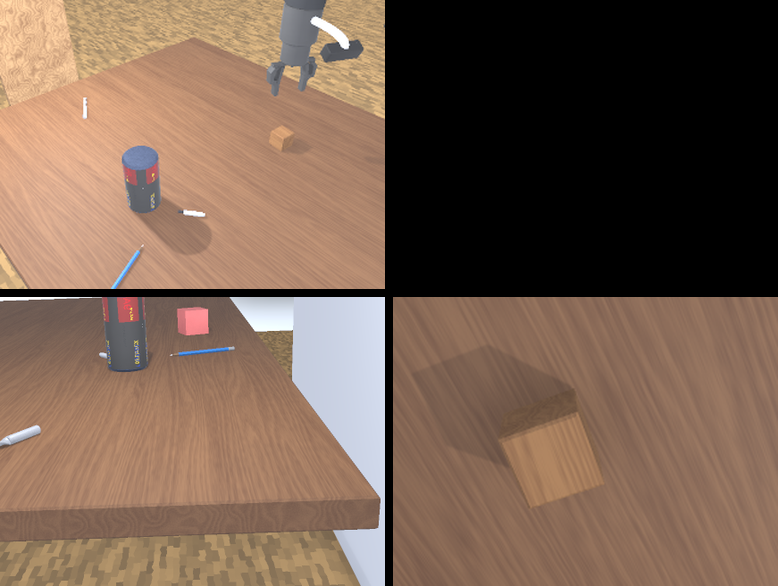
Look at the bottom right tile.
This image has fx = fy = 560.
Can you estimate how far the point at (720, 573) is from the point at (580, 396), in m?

0.139 metres

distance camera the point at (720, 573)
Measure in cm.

34.0 centimetres

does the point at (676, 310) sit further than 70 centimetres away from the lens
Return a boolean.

false

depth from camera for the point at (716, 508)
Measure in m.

0.323 metres

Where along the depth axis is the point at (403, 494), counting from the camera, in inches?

12.1 inches

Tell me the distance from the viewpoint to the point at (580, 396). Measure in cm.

29.3 centimetres

